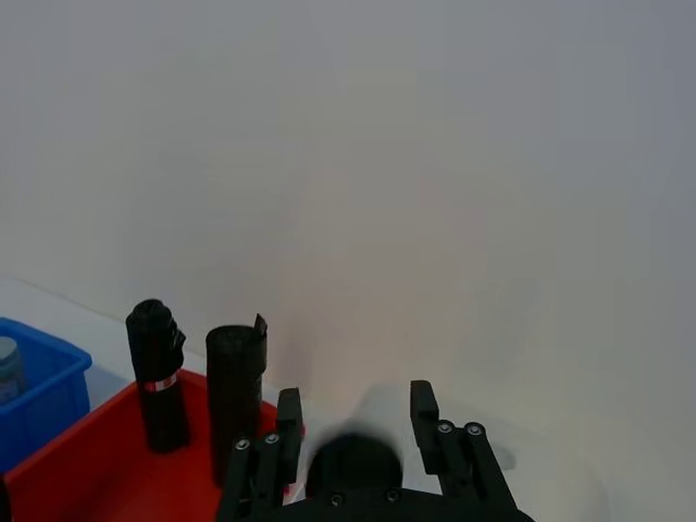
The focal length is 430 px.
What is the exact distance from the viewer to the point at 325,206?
1.359ft

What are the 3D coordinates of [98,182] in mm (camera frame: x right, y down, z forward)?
(-312, -100, 536)

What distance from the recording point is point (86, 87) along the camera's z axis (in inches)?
19.20

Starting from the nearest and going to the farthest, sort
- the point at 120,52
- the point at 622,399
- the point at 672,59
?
the point at 672,59
the point at 622,399
the point at 120,52

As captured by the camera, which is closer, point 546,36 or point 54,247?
point 546,36

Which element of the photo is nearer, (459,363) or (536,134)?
(536,134)

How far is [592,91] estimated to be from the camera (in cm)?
29.3

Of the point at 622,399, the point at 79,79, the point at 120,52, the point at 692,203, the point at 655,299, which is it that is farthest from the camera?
the point at 79,79

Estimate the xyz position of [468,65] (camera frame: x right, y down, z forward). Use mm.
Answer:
(92, -147, 319)

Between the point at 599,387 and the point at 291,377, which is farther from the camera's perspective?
the point at 291,377

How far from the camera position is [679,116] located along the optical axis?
279 millimetres

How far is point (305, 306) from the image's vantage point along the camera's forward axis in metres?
0.469

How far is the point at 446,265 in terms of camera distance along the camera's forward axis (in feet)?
1.262

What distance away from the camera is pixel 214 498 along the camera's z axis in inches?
15.45

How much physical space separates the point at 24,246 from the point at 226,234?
406mm

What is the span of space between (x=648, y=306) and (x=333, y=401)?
0.332m

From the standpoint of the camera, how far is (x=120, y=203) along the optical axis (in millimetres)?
534

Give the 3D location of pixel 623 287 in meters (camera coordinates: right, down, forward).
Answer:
(0.215, 0.020, 0.329)

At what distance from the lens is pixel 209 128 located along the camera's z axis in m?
0.438

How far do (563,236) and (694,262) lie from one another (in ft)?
0.285

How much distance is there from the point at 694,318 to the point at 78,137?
653 millimetres

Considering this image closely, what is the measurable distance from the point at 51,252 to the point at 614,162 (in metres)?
0.715

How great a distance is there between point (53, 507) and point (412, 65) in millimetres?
467
